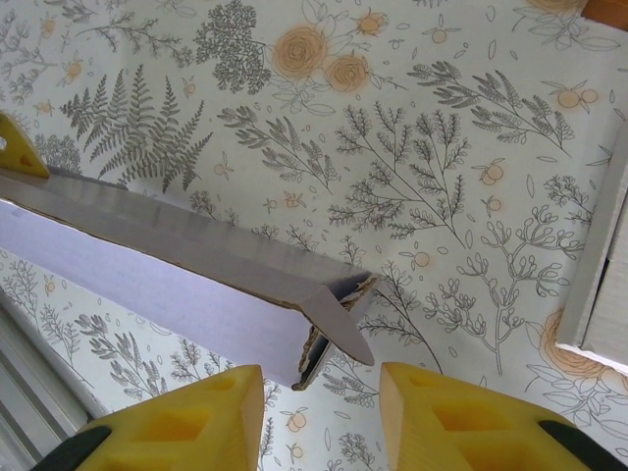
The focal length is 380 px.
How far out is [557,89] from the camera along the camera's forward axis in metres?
0.23

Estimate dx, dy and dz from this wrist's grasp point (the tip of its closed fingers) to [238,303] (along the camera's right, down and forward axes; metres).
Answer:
(-0.024, -0.015, 0.020)

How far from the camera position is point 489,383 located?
8.83 inches

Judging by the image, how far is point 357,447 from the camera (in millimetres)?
240

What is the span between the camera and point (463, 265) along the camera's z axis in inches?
9.24

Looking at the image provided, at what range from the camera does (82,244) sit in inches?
5.09

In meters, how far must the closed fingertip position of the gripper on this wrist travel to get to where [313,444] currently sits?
0.18

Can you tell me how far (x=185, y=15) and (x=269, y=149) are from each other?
0.14 meters

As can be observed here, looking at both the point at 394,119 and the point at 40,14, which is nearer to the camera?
the point at 394,119

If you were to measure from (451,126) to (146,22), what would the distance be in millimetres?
268

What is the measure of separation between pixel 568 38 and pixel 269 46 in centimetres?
19.9

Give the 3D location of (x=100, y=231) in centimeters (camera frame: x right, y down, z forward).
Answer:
(-7.3, -0.1, 12.9)

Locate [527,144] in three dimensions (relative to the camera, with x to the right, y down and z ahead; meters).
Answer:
(0.128, -0.055, 0.232)

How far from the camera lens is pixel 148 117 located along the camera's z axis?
1.020 ft

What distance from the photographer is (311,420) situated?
25.0 centimetres

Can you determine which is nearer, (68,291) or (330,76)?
(330,76)

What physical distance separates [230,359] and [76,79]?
13.21 inches

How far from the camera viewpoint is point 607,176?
8.32 inches

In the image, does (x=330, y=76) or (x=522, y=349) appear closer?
(x=522, y=349)

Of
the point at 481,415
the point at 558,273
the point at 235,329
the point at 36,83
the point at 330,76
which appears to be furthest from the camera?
the point at 36,83

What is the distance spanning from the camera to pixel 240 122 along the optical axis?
28.7 cm

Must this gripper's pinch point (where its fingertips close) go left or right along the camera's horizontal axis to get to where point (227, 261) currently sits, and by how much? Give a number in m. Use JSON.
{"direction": "left", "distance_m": 0.031}

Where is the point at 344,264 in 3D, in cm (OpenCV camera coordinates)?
(1.8, 1.9, 25.2)

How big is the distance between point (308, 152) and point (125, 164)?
0.517 ft

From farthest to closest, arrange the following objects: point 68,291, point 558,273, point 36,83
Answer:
point 36,83, point 68,291, point 558,273

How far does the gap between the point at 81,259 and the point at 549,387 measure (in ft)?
0.80

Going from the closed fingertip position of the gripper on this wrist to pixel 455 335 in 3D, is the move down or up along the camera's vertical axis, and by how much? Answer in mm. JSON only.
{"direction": "down", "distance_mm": 25}
